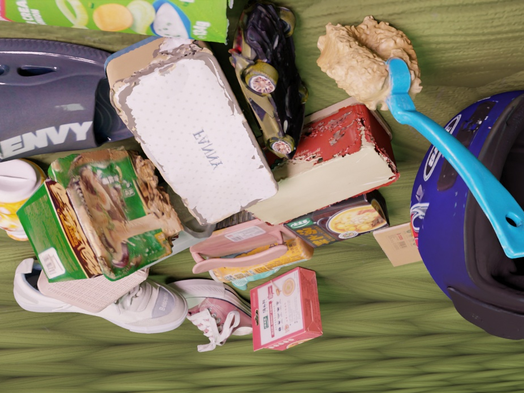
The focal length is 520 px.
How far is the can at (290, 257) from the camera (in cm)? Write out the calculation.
Opposite edges: (211, 274), (310, 246)
Real size across the view ~ 14.7 cm
Apparent size = sqrt((310 - 211)**2 + (274 - 246)**2) = 103 px
Depth = focal length * real size / apparent size = 520 * 14.7 / 103 = 74.2 cm
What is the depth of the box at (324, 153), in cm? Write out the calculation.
Opposite edges: (247, 209), (394, 155)
Real size across the view ~ 16.5 cm
Apparent size = sqrt((394 - 247)**2 + (209 - 155)**2) = 157 px
Depth = focal length * real size / apparent size = 520 * 16.5 / 157 = 54.6 cm
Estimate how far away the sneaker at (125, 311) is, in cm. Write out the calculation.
Opposite edges: (13, 282), (186, 315)
Real size across the view ~ 25.5 cm
Apparent size = sqrt((186 - 13)**2 + (315 - 282)**2) = 176 px
Depth = focal length * real size / apparent size = 520 * 25.5 / 176 = 75.3 cm
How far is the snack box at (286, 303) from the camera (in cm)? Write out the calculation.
Opposite edges: (286, 272), (286, 349)
Real size across the view ~ 13.1 cm
Apparent size = 349 - 272 = 77 px
Depth = focal length * real size / apparent size = 520 * 13.1 / 77 = 88.5 cm
